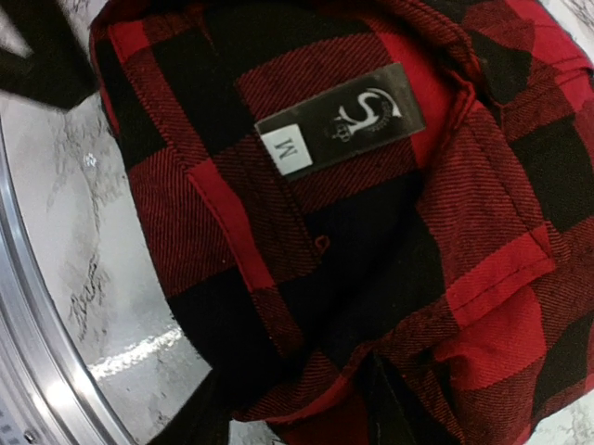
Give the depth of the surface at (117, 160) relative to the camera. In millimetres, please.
about 127 millimetres
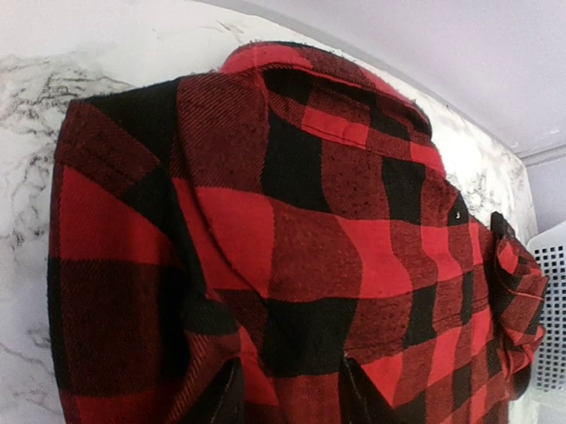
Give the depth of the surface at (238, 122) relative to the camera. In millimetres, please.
about 93 millimetres
